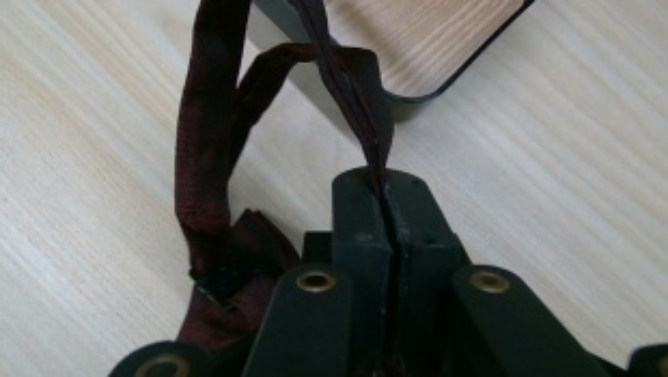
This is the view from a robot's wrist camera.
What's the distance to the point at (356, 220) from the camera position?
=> approximately 3.4 in
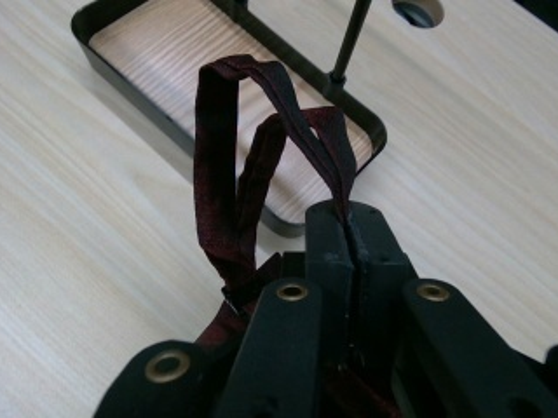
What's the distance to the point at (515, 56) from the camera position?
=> approximately 12.5 in
